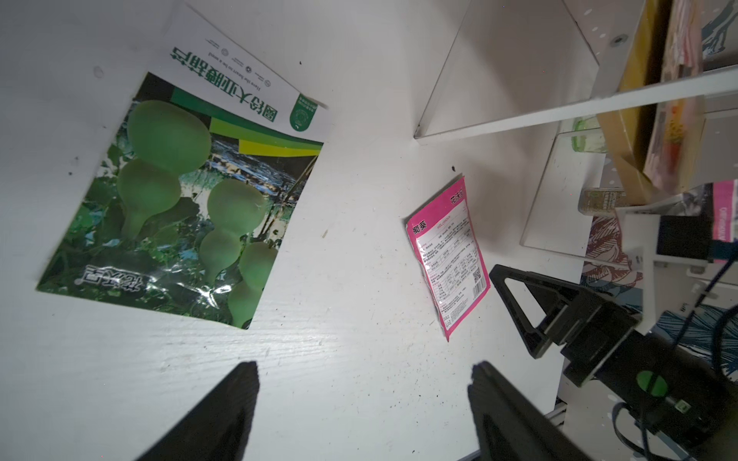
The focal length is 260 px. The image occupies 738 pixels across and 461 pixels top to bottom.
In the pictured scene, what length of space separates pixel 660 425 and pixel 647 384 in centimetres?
2.2

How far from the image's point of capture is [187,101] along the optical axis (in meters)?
0.168

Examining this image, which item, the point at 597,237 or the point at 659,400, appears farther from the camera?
the point at 597,237

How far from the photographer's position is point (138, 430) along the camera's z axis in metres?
0.173

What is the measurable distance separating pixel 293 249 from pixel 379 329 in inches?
5.16

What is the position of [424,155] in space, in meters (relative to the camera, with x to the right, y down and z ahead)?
(0.067, -0.074, 0.289)

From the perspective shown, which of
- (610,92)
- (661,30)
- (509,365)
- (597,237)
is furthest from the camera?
(597,237)

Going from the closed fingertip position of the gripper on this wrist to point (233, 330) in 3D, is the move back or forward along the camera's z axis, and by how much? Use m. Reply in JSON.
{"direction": "forward", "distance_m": 0.104}

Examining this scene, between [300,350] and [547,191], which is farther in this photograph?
[547,191]

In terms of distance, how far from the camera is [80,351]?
0.154 meters

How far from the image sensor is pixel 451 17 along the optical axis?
29.0 cm

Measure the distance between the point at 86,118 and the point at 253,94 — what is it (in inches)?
3.68

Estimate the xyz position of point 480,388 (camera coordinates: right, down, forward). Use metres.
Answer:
(0.039, 0.052, 0.088)

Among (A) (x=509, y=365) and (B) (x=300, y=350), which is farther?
(A) (x=509, y=365)

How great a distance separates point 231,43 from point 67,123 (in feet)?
0.337

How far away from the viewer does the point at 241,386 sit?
8.3 cm

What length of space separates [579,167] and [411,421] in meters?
0.554

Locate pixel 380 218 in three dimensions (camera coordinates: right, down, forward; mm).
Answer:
(16, -7, 265)

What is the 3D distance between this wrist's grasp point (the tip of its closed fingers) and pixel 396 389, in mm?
250

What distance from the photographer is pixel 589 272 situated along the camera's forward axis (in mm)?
656

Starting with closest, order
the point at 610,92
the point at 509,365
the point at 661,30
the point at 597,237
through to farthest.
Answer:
the point at 610,92 → the point at 661,30 → the point at 509,365 → the point at 597,237

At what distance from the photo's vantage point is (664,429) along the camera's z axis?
17.3cm

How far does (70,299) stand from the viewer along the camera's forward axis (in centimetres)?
14.9

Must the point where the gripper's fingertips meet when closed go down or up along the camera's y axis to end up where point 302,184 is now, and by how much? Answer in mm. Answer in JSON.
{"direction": "up", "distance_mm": 81}

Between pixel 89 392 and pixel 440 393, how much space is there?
35.8 cm

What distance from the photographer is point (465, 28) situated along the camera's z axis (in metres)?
0.303

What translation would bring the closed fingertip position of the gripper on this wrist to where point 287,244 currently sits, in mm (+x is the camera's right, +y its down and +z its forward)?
(-64, -35, 119)
